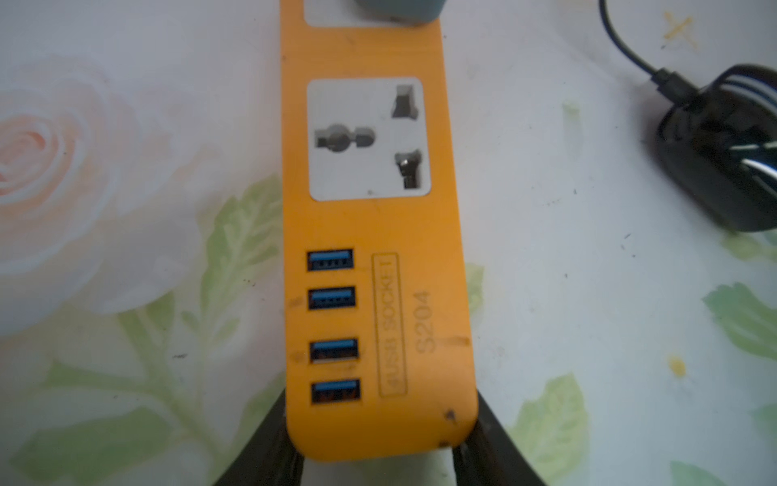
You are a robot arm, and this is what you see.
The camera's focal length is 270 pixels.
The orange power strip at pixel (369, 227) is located 0.057 m from the end effector's fingertips.
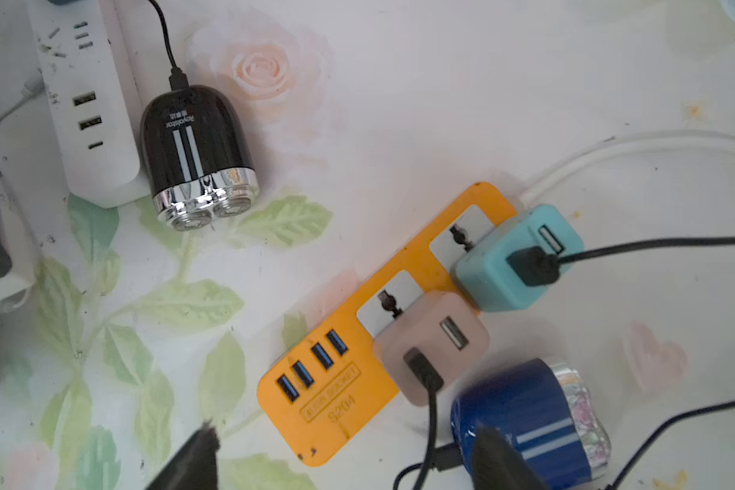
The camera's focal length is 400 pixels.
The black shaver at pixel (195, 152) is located 0.165 m from the end effector's fingertips.
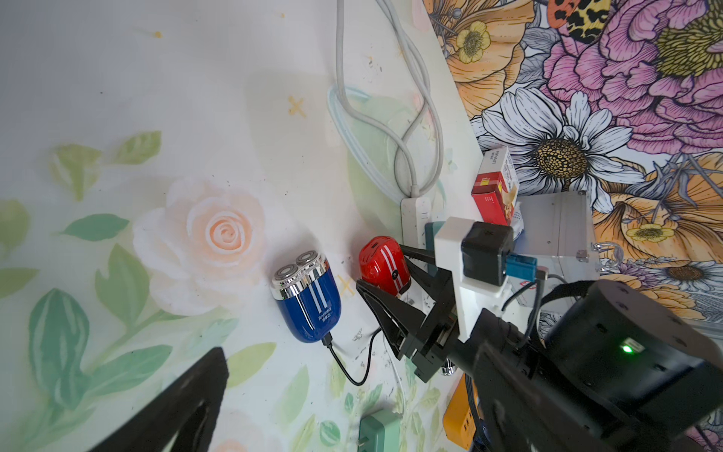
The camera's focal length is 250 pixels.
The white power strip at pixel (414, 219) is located 0.269 m from the end effector's fingertips.
